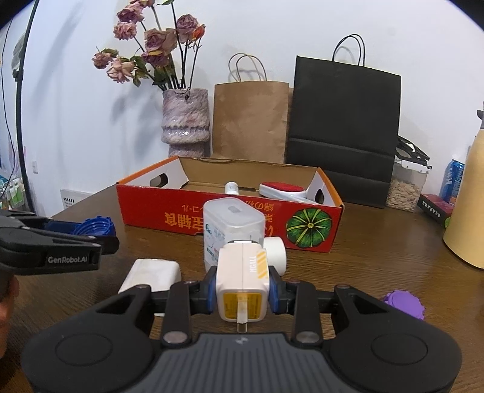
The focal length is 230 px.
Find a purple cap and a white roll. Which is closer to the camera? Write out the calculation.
Purple cap: at (405, 302), depth ≈ 17.7 cm
White roll: at (277, 252), depth ≈ 22.5 cm
Comparison: 17.7 < 22.5
Closer: purple cap
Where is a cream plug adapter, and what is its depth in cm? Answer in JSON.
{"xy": [242, 284], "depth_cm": 11.8}
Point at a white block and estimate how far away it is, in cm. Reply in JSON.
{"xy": [151, 273], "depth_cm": 19.7}
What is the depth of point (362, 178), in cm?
45.5
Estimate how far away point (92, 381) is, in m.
0.032
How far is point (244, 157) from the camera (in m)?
0.556
